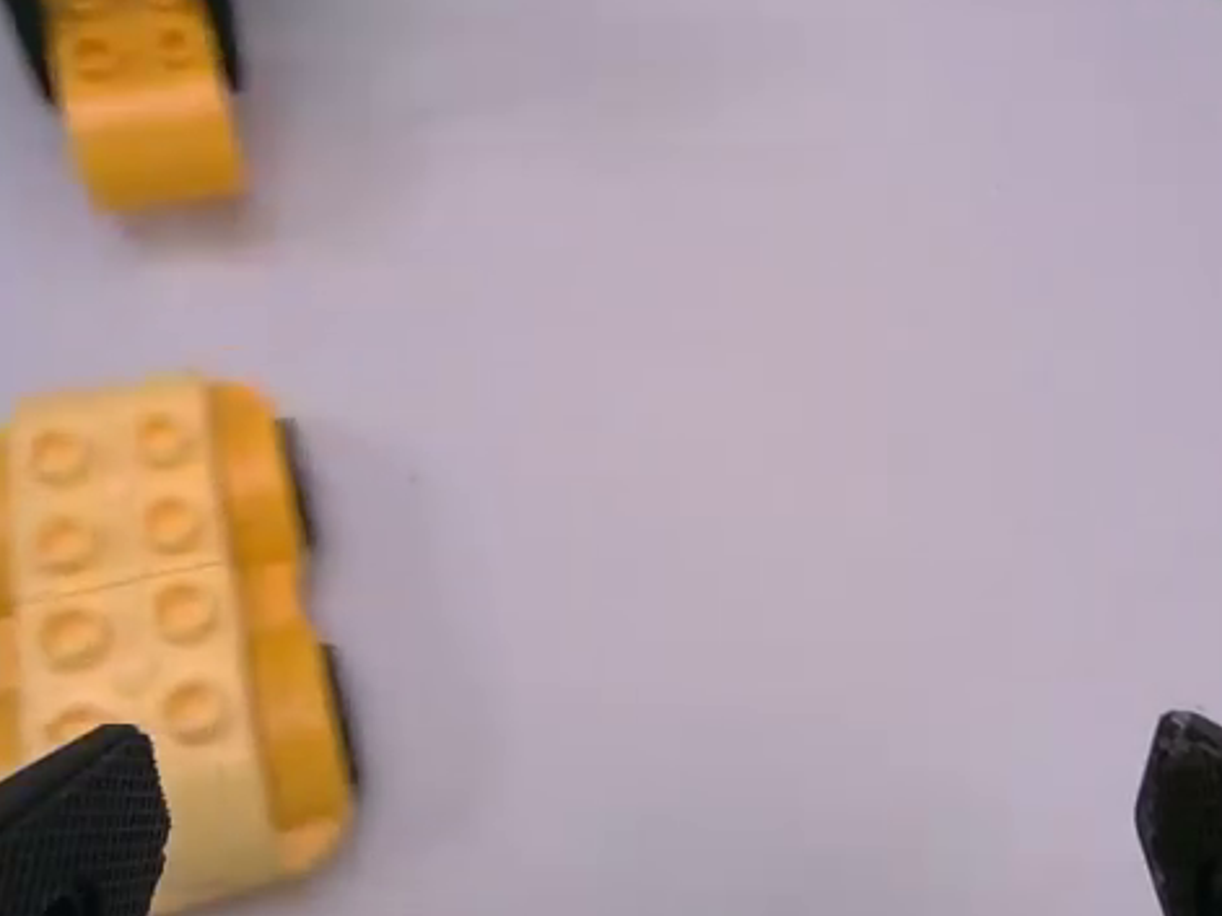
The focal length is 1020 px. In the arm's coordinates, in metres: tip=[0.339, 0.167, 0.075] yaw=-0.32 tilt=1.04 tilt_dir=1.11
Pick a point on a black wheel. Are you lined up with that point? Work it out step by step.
Black wheel: pixel (335, 678)
Going straight down, the gripper lands at: (512, 912)
Offset right in the image ≈ -0.037 m
Offset up in the image ≈ 0.037 m
Image right, in the arm's axes = (cos(yaw), sin(yaw)) = (cos(-0.32), sin(-0.32)) = (0.949, -0.315)
Image up, in the arm's axes = (-sin(yaw), cos(yaw)) = (0.315, 0.949)
Move = offset right × image right + offset up × image up = -0.037 × (0.949, -0.315) + 0.037 × (0.315, 0.949) = (-0.023, 0.047) m
Target = tip + move = (0.339, 0.167) + (-0.023, 0.047) = (0.316, 0.214) m
Distance to move = √((-0.023)² + 0.047²) = 0.052 m
Lined up (within 0.02 m)? 0.052 ≥ 0.02, so no
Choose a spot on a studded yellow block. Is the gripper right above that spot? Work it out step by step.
Studded yellow block: pixel (138, 81)
Going straight down, the gripper lands at: (512, 912)
Offset right in the image ≈ -0.095 m
Offset up in the image ≈ 0.153 m
Image right, in the arm's axes = (cos(yaw), sin(yaw)) = (cos(-0.32), sin(-0.32)) = (0.949, -0.315)
Image up, in the arm's axes = (-sin(yaw), cos(yaw)) = (0.315, 0.949)
Move = offset right × image right + offset up × image up = -0.095 × (0.949, -0.315) + 0.153 × (0.315, 0.949) = (-0.042, 0.175) m
Target = tip + move = (0.339, 0.167) + (-0.042, 0.175) = (0.297, 0.342) m
Distance to move = √((-0.042)² + 0.175²) = 0.180 m
Lined up (within 0.02 m)? 0.180 ≥ 0.02, so no
